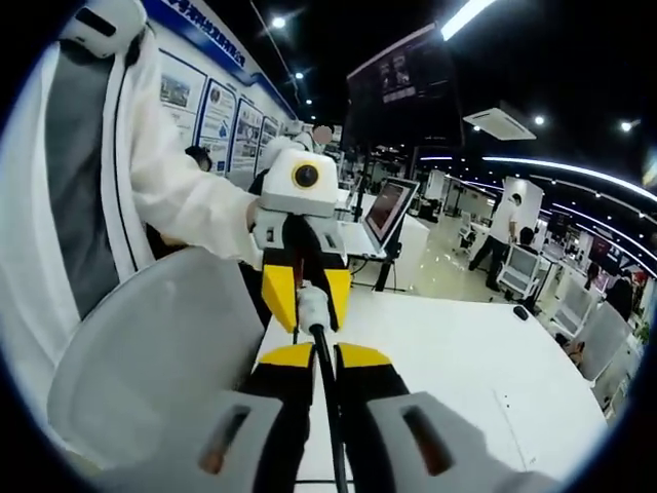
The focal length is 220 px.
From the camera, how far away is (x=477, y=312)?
68.1cm

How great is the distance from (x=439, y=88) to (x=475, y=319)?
75.6cm

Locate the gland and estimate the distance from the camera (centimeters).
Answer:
(310, 304), 13.3 centimeters

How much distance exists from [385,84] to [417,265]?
1.890 meters

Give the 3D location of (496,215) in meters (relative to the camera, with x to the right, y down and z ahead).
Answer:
(2.732, -0.528, 2.705)

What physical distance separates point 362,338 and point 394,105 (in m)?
0.706

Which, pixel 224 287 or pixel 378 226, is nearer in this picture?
pixel 224 287

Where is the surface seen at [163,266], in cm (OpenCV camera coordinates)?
(-24.0, 2.8, 25.1)

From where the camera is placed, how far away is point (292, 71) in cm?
265.4

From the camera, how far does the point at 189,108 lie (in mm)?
1265

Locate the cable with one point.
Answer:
[326, 394]

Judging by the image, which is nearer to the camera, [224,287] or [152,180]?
[152,180]

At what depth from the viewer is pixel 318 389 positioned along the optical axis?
0.346 metres

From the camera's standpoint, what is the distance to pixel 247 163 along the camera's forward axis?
2.831 meters

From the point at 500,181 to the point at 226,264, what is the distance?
662.8 centimetres

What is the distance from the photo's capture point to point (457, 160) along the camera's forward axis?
4.490 m

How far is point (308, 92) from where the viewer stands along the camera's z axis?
11.514 ft

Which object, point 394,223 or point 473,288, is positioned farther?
point 473,288

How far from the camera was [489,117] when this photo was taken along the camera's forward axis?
6.457 ft
